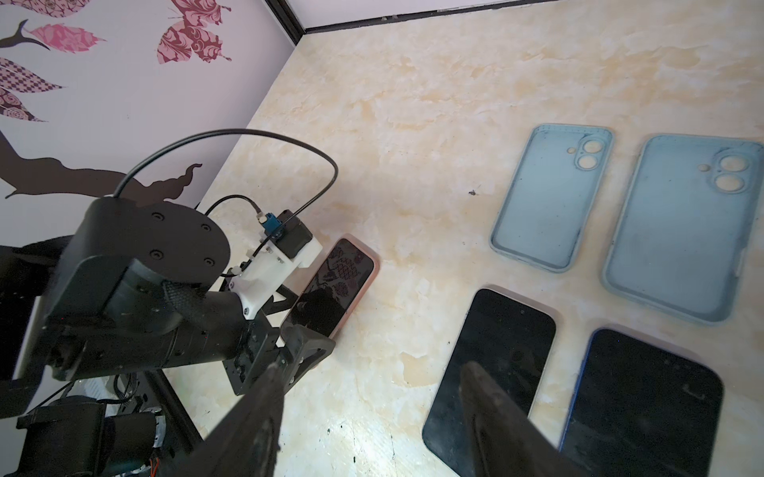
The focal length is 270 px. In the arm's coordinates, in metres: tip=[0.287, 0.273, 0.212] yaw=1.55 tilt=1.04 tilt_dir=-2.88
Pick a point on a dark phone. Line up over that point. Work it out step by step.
Dark phone: at (507, 332)
Where the gripper would land: (460, 382)
Gap right in the image ≈ 0.049 m
Gap up in the image ≈ 0.036 m
Image right, in the arm's axes = (cos(yaw), sin(yaw)) = (cos(1.55), sin(1.55)) = (0.021, 1.000)
Image up, in the arm's axes = (-sin(yaw), cos(yaw)) = (-1.000, 0.021)
Move = gap right × image right + gap up × image up = 0.049 × (0.021, 1.000) + 0.036 × (-1.000, 0.021) = (-0.035, 0.050) m
New position = tip + move = (0.287, 0.273) + (-0.035, 0.050) = (0.252, 0.323) m
Distance to move = √((-0.035)² + 0.050²) = 0.061 m
Lined up before moving (within 0.02 m)? 0.061 ≥ 0.02, so no
